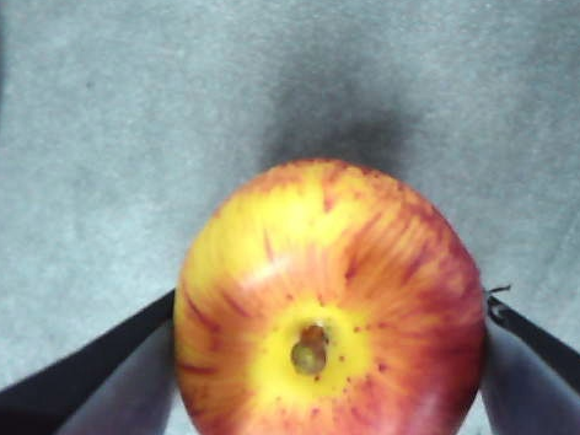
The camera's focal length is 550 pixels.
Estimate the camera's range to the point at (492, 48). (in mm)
157 mm.
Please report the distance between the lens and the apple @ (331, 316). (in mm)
99 mm.
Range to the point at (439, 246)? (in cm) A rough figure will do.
10 cm.
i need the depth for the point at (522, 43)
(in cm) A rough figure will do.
16 cm.
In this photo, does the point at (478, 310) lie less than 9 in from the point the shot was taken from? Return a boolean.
True
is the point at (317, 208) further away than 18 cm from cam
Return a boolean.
False
